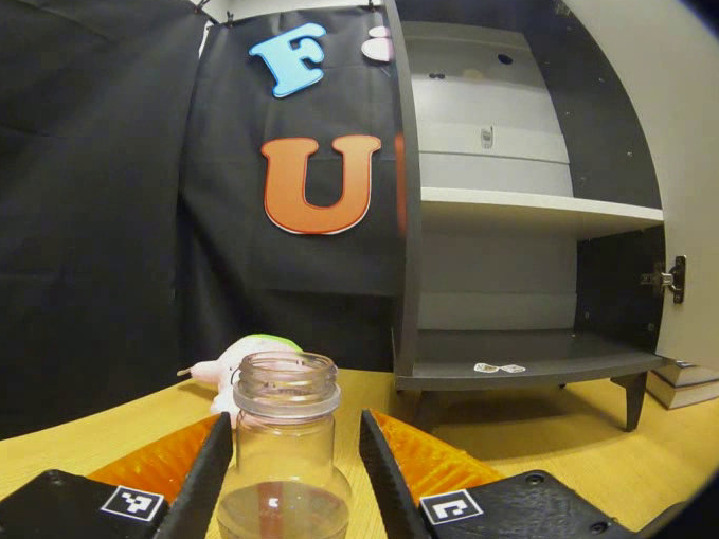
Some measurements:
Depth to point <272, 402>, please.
Around 4.3 inches.

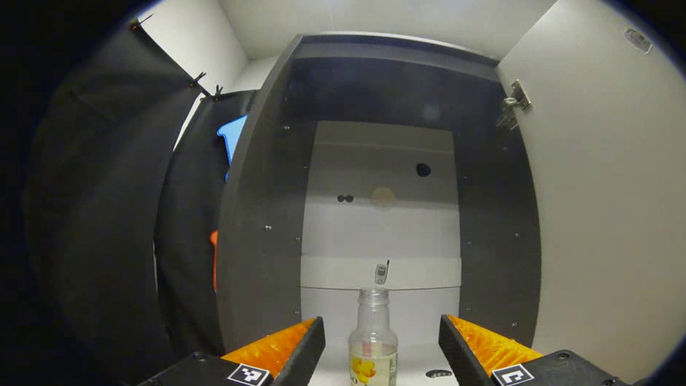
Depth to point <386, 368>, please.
Around 7.4 inches.

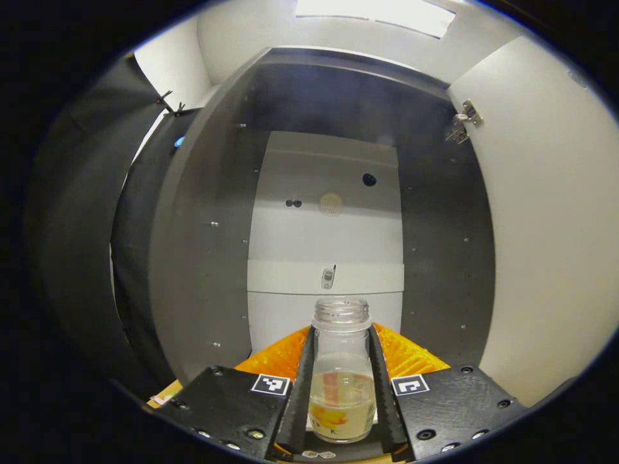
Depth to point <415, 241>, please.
Around 14.7 inches.

